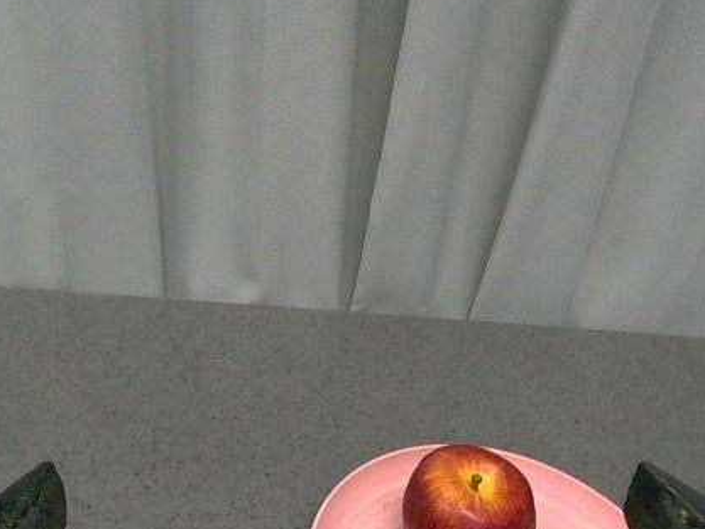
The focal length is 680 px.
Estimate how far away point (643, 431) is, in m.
0.58
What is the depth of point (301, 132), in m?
0.61
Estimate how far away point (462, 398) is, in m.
0.60
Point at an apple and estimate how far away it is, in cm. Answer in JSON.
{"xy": [467, 504], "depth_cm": 38.4}
